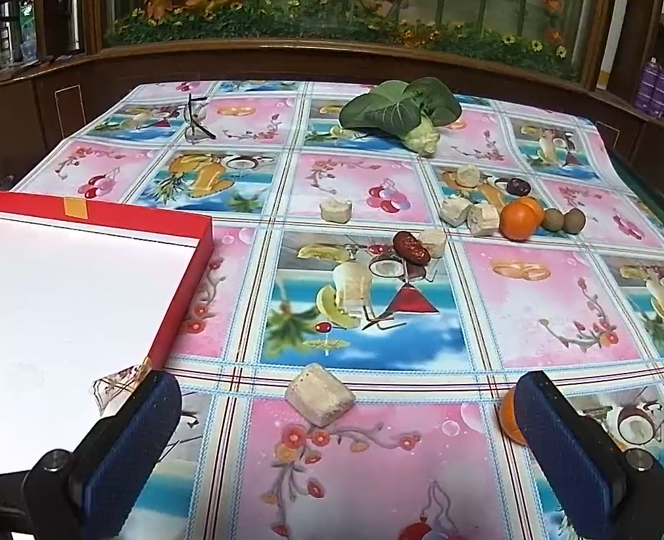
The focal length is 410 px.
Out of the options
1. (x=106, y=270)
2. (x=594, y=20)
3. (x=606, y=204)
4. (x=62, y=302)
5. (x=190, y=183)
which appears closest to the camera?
(x=62, y=302)

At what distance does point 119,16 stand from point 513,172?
4.488 ft

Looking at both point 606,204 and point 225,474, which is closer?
point 225,474

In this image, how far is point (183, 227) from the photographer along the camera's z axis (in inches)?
10.59

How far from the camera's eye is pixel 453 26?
1102 millimetres

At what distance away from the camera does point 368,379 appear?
0.21 meters

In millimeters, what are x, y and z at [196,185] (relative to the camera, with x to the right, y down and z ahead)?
(-124, -76, 351)

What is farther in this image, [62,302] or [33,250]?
[33,250]

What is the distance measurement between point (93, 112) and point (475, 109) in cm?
128.8

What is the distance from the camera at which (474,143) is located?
0.48 m

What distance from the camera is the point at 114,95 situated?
1158mm

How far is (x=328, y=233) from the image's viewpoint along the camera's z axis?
306 mm

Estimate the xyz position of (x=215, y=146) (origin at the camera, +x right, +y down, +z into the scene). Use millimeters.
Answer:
(-130, -135, 421)

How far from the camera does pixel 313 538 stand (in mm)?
142

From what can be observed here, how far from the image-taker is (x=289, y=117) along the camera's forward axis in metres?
0.49

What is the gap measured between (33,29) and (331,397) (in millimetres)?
1648

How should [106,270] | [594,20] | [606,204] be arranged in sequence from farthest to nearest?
[594,20], [606,204], [106,270]

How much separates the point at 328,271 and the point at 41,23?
1507mm

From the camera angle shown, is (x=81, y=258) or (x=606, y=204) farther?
(x=606, y=204)

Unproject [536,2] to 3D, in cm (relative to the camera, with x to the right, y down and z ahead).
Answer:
(68.4, -90.1, 102.5)

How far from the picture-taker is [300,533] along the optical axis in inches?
5.67

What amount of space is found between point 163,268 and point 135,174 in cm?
16.5

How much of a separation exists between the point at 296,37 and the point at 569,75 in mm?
932
